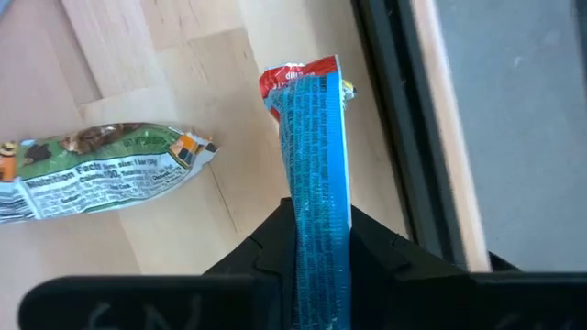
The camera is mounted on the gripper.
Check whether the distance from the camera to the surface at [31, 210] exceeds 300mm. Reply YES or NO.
NO
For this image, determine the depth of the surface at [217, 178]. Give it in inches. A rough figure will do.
6in
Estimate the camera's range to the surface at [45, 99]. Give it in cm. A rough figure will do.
14cm
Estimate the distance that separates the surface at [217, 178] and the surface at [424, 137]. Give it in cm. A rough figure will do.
10cm
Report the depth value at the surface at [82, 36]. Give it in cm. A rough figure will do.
14cm
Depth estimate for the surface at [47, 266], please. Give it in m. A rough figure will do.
0.15m
